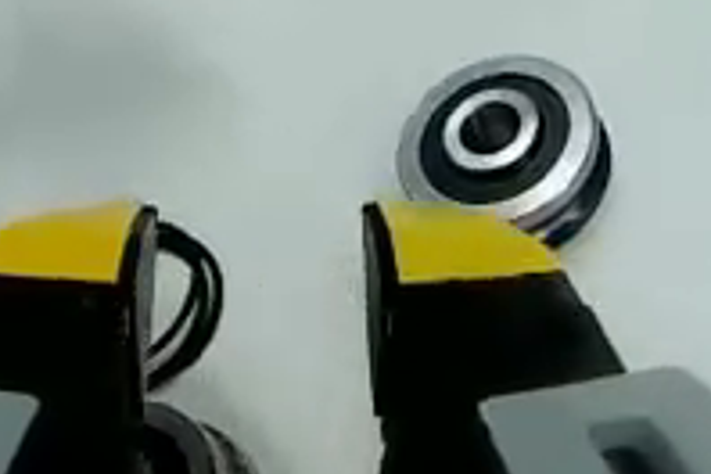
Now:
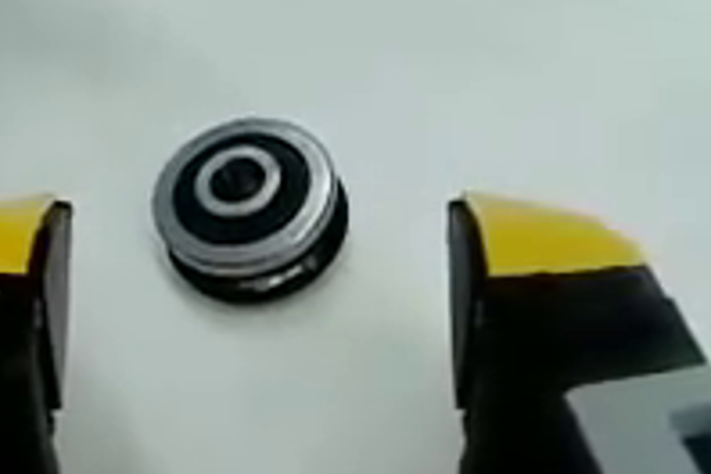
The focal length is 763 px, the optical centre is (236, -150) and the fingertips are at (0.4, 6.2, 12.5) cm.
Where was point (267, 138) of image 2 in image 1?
[518, 77]
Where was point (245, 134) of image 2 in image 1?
[492, 76]
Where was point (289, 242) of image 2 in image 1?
[552, 193]
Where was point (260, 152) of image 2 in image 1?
[512, 94]
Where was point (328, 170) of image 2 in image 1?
[587, 110]
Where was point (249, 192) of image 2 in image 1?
[504, 140]
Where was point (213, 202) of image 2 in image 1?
[465, 156]
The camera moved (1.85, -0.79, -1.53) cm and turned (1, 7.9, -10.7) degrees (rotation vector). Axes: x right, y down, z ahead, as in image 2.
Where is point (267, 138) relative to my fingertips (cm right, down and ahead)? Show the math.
Same point in image 1: (518, 77)
Lens distortion: too large to triangulate
Depth by eye ≈ 16.7 cm
Right of the camera ≈ 0.7 cm
Down from the camera ≈ 6.6 cm
Offset = (right, down, depth) - fingertips = (0.7, 6.6, 16.7) - (0.4, 6.2, 12.5) = (0.3, 0.4, 4.2) cm
If I closed now, would that point be between the fingertips? no
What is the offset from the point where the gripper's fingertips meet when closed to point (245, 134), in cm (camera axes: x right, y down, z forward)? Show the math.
Same point in image 1: (492, 76)
Lens distortion: too large to triangulate
Depth by eye ≈ 16.9 cm
Right of the camera ≈ 0.2 cm
Down from the camera ≈ 6.6 cm
Offset = (right, down, depth) - fingertips = (0.2, 6.6, 16.9) - (0.4, 6.2, 12.5) = (-0.2, 0.4, 4.4) cm
If I closed now, would that point be between the fingertips? no
